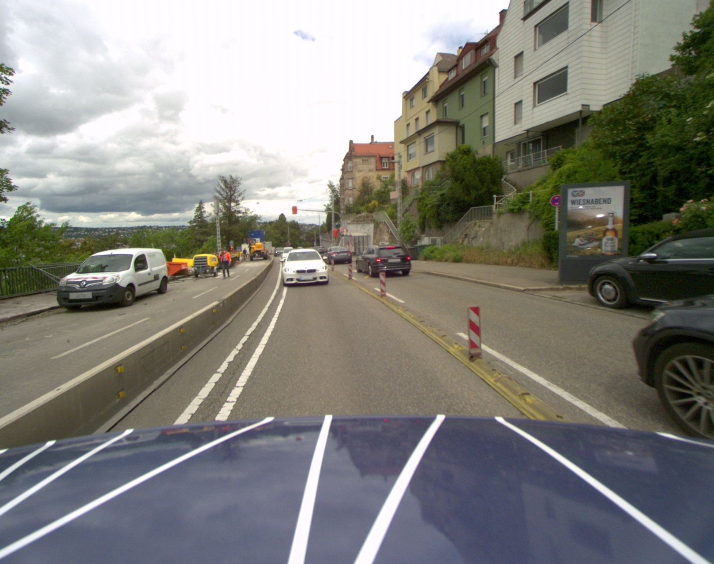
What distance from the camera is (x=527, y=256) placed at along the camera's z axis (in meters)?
14.0

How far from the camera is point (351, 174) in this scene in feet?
209

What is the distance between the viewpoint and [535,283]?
410 inches

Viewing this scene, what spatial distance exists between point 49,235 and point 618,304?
1129 inches

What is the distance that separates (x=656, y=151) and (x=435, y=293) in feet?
27.7

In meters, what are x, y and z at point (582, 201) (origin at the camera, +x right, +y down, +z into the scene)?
(5.61, -2.04, 8.70)

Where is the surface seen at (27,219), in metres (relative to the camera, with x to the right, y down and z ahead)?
(-21.34, -4.01, 19.42)

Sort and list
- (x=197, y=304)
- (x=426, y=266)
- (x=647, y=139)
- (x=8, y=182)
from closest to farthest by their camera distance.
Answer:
1. (x=197, y=304)
2. (x=647, y=139)
3. (x=8, y=182)
4. (x=426, y=266)

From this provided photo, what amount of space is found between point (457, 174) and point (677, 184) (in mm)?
12155

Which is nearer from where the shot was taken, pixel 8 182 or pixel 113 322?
pixel 113 322

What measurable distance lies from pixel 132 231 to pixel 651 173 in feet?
277

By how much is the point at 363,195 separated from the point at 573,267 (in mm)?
50072

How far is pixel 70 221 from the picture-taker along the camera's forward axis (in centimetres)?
2140

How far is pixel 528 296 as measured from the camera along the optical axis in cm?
901

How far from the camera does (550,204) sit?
12504 mm

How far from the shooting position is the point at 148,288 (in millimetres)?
10934

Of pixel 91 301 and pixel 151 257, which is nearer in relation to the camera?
pixel 91 301

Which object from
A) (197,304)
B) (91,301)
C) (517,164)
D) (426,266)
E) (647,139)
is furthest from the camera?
(517,164)

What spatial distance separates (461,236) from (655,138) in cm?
1356

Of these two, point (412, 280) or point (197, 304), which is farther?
point (412, 280)

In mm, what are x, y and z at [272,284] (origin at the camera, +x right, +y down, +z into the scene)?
(-3915, 95, 15011)

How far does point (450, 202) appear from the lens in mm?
22753

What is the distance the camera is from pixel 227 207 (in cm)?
6343
